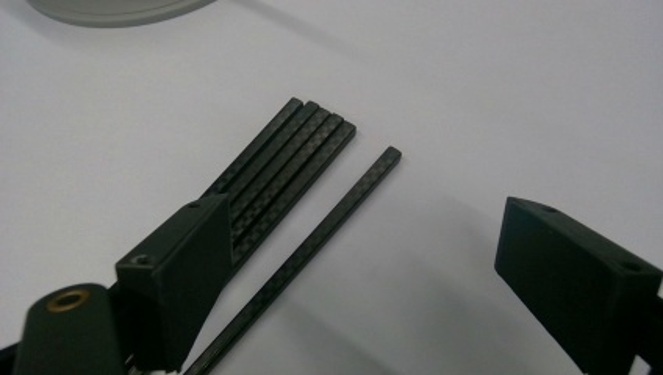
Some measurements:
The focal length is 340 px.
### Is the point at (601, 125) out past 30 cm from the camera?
No.

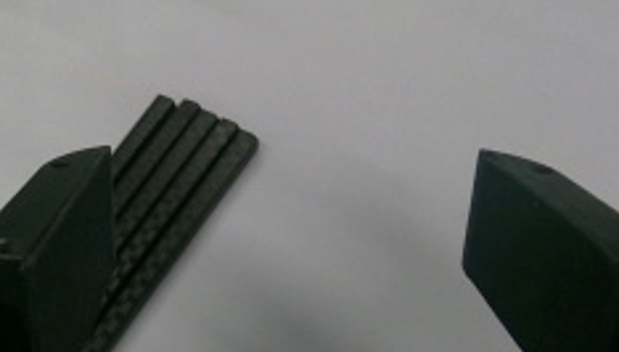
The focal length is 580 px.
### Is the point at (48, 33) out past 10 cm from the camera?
Yes.

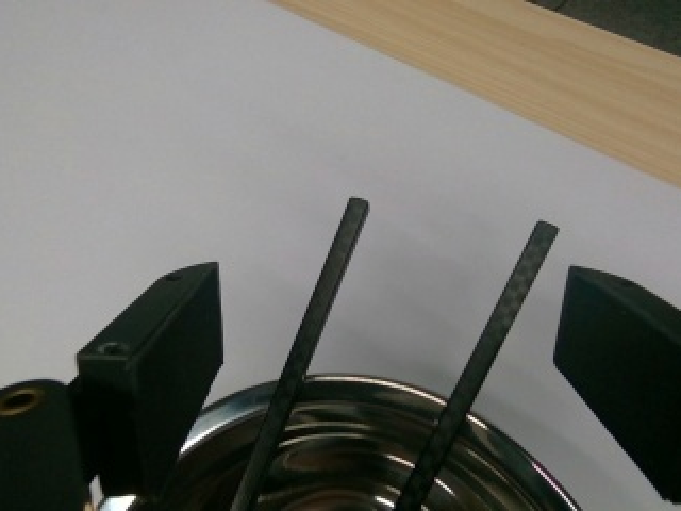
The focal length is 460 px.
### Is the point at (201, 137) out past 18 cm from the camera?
Yes.

